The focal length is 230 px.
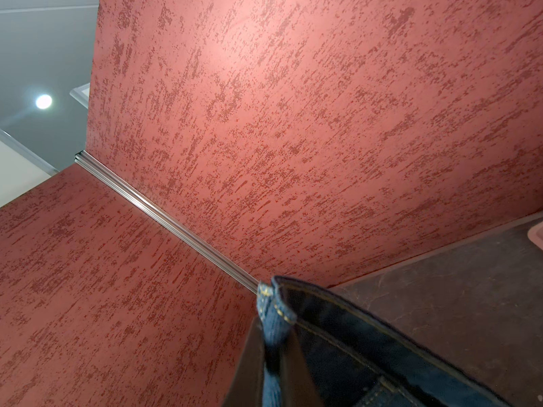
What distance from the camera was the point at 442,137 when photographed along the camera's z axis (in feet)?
1.481

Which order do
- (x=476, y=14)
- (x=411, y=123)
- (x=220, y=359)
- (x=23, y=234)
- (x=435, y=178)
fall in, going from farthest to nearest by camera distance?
(x=220, y=359) → (x=23, y=234) → (x=435, y=178) → (x=411, y=123) → (x=476, y=14)

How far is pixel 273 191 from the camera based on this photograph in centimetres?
64.7

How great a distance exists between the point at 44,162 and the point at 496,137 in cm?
129.4

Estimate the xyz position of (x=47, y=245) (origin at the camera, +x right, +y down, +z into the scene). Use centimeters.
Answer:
(-63.4, 11.1, 63.8)

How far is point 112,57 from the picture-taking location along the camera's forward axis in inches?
20.69

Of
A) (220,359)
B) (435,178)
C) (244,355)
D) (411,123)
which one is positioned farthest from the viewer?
(220,359)

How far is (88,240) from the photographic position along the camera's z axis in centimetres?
70.0

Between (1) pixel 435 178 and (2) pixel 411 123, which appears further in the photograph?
(1) pixel 435 178

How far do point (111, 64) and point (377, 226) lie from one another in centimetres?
77.5

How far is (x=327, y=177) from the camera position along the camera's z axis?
57.2 cm

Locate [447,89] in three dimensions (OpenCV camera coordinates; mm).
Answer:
(307, -188, 402)

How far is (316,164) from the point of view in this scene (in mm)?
558

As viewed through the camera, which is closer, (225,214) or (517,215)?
(517,215)

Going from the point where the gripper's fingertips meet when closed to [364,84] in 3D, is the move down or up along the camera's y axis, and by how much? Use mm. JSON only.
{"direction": "up", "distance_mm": 257}

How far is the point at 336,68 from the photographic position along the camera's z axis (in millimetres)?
424

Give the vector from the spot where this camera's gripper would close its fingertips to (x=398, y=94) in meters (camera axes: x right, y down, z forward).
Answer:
(0.238, -0.238, 0.329)

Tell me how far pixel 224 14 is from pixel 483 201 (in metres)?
0.647

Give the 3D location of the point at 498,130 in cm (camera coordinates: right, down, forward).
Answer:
(41.2, -12.5, 42.3)

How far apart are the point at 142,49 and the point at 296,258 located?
2.304ft

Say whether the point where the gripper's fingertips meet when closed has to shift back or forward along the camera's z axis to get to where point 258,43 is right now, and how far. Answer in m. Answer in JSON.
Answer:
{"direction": "forward", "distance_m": 0.335}

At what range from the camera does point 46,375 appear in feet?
1.759

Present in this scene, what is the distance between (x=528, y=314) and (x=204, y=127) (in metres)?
0.729

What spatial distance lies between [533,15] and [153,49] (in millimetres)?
654

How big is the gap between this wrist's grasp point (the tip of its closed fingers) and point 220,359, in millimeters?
831

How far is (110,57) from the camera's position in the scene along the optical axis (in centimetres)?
52.7

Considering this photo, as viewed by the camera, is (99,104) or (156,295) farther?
(156,295)
